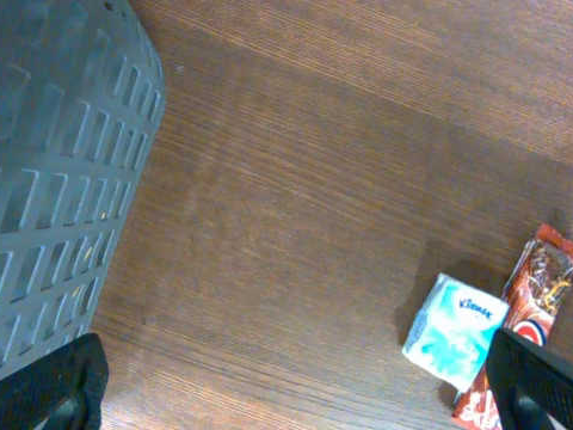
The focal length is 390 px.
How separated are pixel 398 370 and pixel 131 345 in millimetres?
228

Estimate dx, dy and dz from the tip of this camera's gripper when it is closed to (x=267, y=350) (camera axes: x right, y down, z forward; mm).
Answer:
(-18, 81, 234)

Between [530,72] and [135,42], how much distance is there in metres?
0.308

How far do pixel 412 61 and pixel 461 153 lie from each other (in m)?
0.088

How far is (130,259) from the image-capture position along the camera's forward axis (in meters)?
0.334

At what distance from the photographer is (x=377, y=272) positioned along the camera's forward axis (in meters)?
0.324

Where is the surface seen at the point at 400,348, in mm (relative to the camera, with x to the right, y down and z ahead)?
(97, 112, 323)

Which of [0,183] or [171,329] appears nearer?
[0,183]

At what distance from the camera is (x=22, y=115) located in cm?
14.9

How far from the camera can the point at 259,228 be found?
12.96 inches

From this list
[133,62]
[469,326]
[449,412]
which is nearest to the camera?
[133,62]

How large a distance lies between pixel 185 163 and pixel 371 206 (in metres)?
0.162

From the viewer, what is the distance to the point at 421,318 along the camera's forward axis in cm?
30.8

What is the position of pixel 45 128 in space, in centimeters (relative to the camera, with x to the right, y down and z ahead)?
(-10.0, -3.6, 16.4)

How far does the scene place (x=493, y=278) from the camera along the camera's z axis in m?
0.319

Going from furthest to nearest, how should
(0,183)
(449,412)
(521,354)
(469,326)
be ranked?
(449,412)
(469,326)
(0,183)
(521,354)

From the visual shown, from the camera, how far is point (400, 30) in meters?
0.323

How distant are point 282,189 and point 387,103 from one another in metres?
0.114

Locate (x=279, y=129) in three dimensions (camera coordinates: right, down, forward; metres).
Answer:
(-0.005, -0.072, 0.328)

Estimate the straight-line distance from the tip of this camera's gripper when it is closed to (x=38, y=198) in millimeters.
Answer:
145

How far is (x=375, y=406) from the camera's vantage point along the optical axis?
0.324 meters

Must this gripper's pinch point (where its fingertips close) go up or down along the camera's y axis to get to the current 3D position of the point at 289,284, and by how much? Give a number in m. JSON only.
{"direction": "down", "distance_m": 0.025}

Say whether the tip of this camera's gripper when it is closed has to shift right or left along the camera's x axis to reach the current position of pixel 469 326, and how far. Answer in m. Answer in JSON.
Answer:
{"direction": "right", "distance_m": 0.137}

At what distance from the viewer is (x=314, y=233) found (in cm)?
32.7

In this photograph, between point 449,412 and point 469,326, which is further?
point 449,412

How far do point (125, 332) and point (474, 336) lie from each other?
0.284 metres

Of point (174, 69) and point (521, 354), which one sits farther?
point (174, 69)
